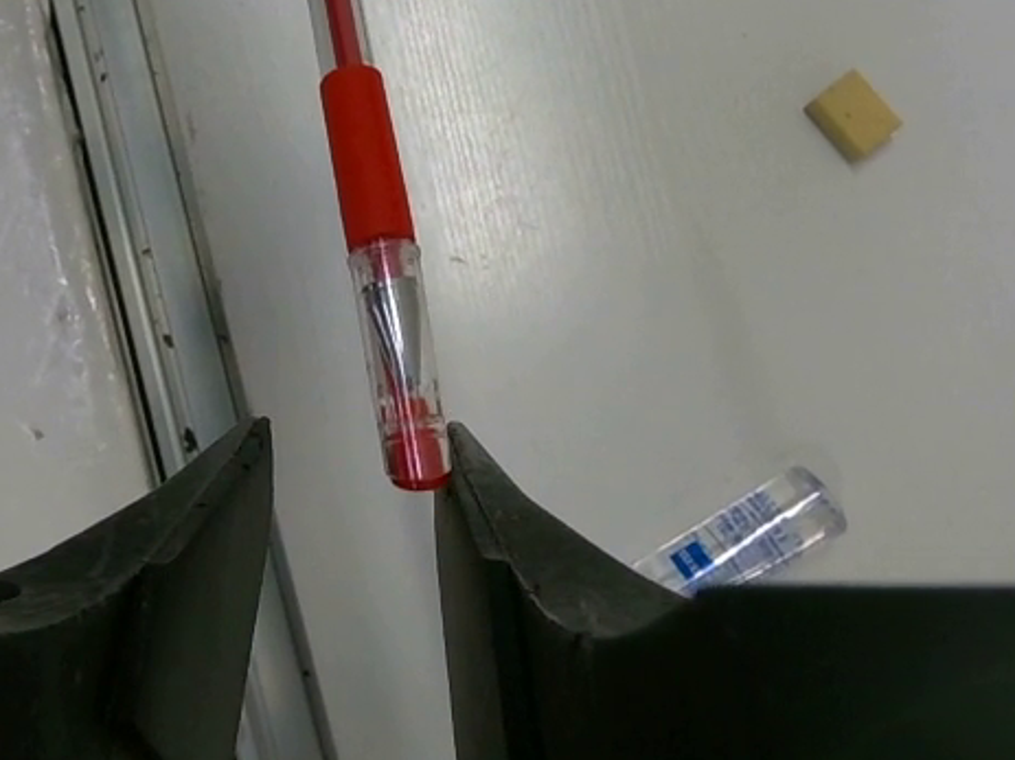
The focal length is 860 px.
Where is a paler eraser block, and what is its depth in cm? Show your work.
Location: (849, 110)
Edges: (827, 87), (881, 148)
Span in the image = √((881 − 827)² + (148 − 87)²) = 81 px
Real span ≈ 3.4 cm
Distance = focal length × real span / span in the image = 860 × 3.4 / 81 = 36.1 cm
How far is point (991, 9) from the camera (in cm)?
37.2
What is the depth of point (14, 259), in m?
0.400
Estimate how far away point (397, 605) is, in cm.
38.0
